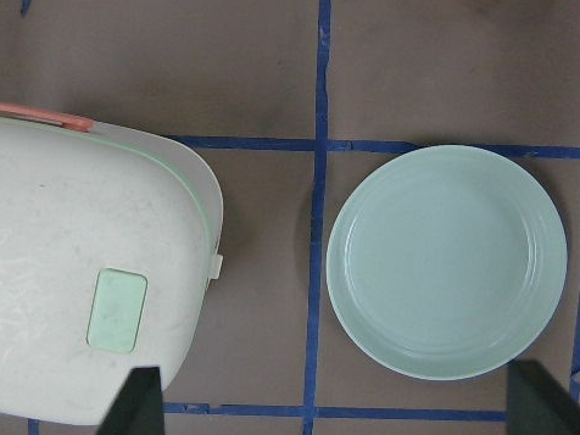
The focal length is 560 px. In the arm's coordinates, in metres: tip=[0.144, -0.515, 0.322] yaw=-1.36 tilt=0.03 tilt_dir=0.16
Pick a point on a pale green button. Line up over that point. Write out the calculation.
Pale green button: pixel (120, 295)
Where the gripper would land: (303, 214)
Error right in the picture ≈ -0.104 m
Error up in the picture ≈ -0.016 m
Picture right, in the arm's axes = (cos(yaw), sin(yaw)) = (cos(-1.36), sin(-1.36)) = (0.209, -0.978)
Picture up, in the arm's axes = (-sin(yaw), cos(yaw)) = (0.978, 0.209)
Move = error right × picture right + error up × picture up = -0.104 × (0.209, -0.978) + (-0.016) × (0.978, 0.209) = (-0.037, 0.098) m
Goal = tip + move = (0.144, -0.515) + (-0.037, 0.098) = (0.107, -0.417) m
Distance to move = √((-0.037)² + 0.098²) = 0.105 m
Lined up already (within 0.02 m)? 0.105 ≥ 0.02, so no
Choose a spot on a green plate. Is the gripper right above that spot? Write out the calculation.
Green plate: pixel (447, 255)
Where the gripper would land: (303, 214)
Error right in the picture ≈ 0.124 m
Error up in the picture ≈ -0.037 m
Picture right, in the arm's axes = (cos(yaw), sin(yaw)) = (cos(-1.36), sin(-1.36)) = (0.209, -0.978)
Picture up, in the arm's axes = (-sin(yaw), cos(yaw)) = (0.978, 0.209)
Move = error right × picture right + error up × picture up = 0.124 × (0.209, -0.978) + (-0.037) × (0.978, 0.209) = (-0.010, -0.129) m
Goal = tip + move = (0.144, -0.515) + (-0.010, -0.129) = (0.134, -0.644) m
Distance to move = √((-0.010)² + (-0.129)²) = 0.129 m
Lined up (within 0.02 m)? 0.129 ≥ 0.02, so no
